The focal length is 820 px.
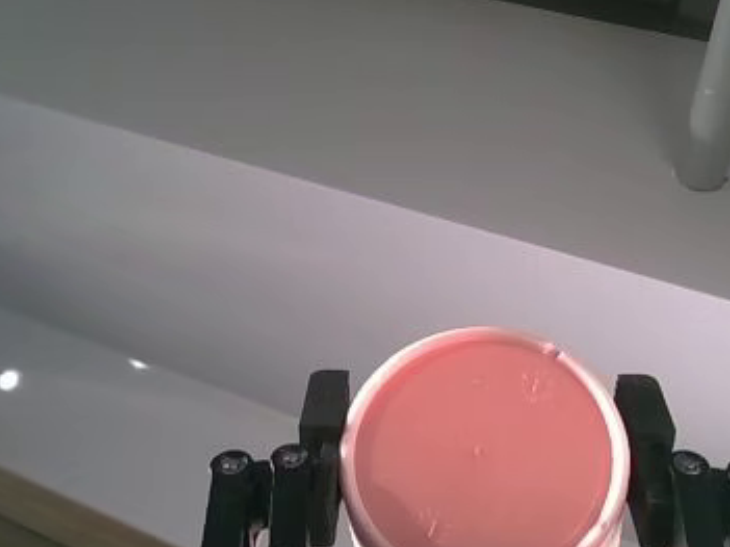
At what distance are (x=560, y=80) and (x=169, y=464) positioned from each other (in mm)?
755

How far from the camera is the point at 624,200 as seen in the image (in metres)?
0.75

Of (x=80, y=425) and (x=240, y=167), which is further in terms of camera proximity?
(x=80, y=425)

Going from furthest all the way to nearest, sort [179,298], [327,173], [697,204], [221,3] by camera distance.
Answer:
[179,298] → [221,3] → [327,173] → [697,204]

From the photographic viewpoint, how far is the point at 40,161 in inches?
39.17

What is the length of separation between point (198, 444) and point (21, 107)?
0.53m

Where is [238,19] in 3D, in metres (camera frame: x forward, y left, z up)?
(0.996, 0.149, 0.301)

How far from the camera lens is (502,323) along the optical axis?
829 millimetres

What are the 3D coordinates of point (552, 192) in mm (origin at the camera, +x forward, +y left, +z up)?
(766, -177, 76)

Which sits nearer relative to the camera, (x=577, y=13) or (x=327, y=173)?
(x=327, y=173)

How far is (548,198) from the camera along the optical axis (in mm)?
762

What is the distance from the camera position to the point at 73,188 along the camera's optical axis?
100.7 centimetres

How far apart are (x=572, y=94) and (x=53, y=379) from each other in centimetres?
90.9

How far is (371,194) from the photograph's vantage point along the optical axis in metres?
0.78

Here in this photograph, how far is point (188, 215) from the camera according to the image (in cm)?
94.0

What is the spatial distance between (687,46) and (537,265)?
36.6 centimetres

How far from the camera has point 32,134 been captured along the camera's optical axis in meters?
0.96

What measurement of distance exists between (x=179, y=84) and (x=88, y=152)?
12.8 centimetres

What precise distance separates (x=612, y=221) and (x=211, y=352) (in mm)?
663

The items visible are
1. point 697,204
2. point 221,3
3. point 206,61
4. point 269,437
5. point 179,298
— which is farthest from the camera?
point 269,437

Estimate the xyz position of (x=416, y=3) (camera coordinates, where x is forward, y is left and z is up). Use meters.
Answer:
(1.000, -0.064, 0.327)

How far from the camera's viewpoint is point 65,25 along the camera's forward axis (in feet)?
3.33
